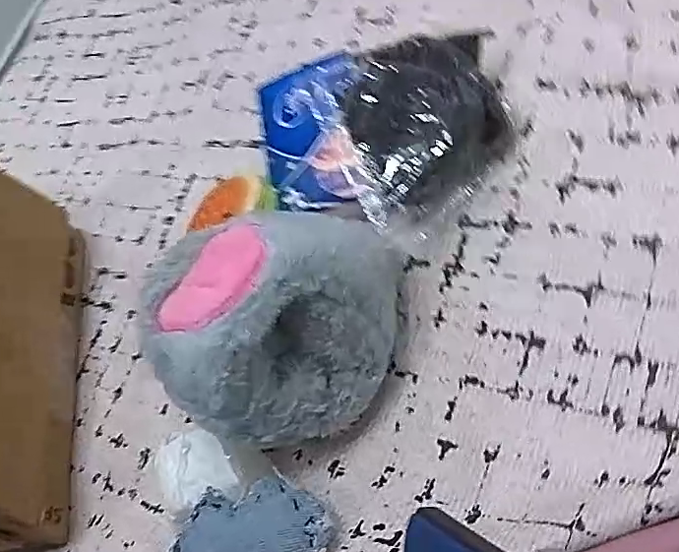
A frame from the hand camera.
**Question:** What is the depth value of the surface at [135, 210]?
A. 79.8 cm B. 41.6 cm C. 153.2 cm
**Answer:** B

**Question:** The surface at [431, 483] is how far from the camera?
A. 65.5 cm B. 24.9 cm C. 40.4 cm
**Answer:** B

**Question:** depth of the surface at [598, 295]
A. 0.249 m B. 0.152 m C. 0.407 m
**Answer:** A

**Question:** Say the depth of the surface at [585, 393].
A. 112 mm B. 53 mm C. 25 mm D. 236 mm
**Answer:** D

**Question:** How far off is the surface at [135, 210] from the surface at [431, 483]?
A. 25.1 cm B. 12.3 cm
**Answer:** A

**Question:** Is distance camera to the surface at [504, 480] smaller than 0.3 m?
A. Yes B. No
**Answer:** A

